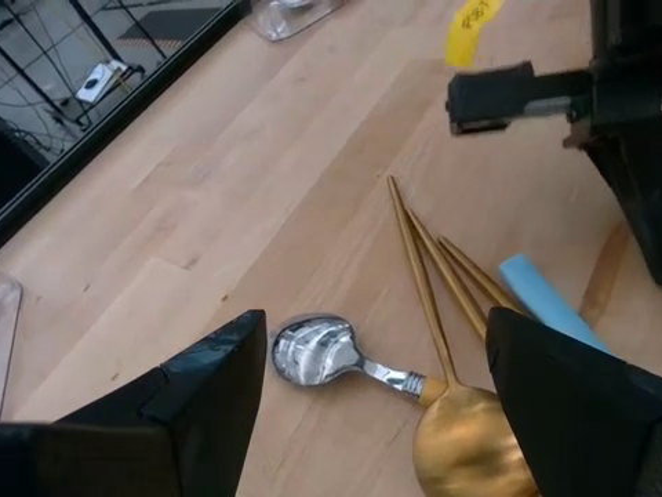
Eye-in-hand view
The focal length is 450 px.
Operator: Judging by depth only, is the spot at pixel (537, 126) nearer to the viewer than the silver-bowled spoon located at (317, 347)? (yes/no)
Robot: No
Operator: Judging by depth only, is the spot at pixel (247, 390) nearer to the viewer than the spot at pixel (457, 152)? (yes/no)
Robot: Yes
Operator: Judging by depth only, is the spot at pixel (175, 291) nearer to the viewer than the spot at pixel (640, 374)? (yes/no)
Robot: No
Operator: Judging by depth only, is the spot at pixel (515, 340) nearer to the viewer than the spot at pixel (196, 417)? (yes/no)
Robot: No
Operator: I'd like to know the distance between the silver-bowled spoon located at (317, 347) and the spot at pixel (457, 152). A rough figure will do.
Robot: 0.16 m
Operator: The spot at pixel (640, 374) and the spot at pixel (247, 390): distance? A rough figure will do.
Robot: 0.07 m
